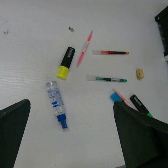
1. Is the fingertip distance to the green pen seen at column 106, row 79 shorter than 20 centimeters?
No.
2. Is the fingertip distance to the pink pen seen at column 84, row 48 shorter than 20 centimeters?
No.
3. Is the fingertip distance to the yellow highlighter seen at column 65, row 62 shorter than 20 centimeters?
No.
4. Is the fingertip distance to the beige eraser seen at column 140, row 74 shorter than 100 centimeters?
Yes.
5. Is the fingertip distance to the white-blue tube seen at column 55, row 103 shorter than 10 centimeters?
No.
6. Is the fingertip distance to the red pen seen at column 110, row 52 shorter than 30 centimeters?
No.
